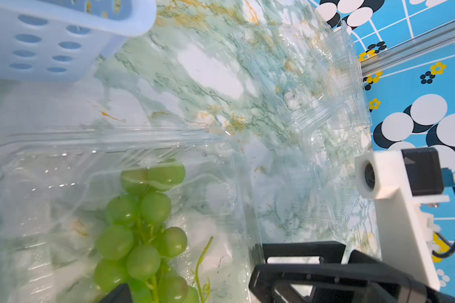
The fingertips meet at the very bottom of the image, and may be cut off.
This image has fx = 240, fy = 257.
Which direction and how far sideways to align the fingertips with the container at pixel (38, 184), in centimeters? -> Left by 11.9 centimeters.
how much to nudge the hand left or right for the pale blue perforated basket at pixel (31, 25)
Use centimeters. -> Left by 8.4 centimeters.
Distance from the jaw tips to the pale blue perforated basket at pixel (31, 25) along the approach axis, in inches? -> 1.7 inches.
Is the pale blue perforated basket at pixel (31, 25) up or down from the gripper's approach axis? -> Up.
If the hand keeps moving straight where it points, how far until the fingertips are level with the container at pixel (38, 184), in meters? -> 0.055 meters.
